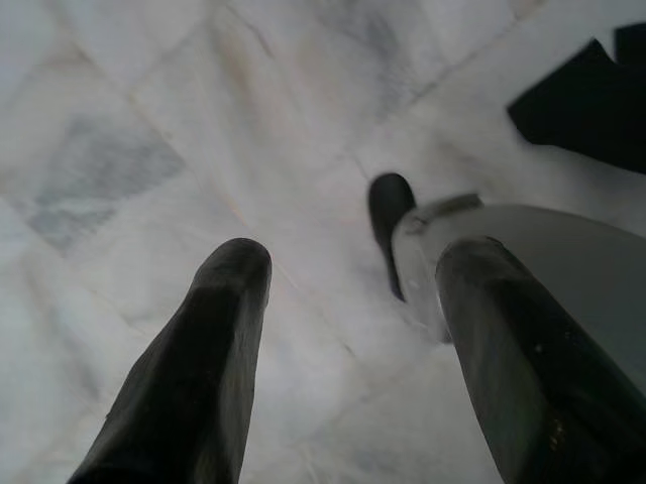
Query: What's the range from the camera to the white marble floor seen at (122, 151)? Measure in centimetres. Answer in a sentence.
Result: From the viewpoint of this photo, the white marble floor seen at (122, 151) is 59 cm away.
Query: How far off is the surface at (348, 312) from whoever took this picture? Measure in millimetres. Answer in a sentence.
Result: The distance between the lens and the surface at (348, 312) is 612 mm.
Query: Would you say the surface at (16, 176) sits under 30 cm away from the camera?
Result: no
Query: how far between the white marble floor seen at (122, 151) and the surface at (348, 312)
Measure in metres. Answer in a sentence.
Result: Going straight from the white marble floor seen at (122, 151) to the surface at (348, 312) covers 0.41 m.
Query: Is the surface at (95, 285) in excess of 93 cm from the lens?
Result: no
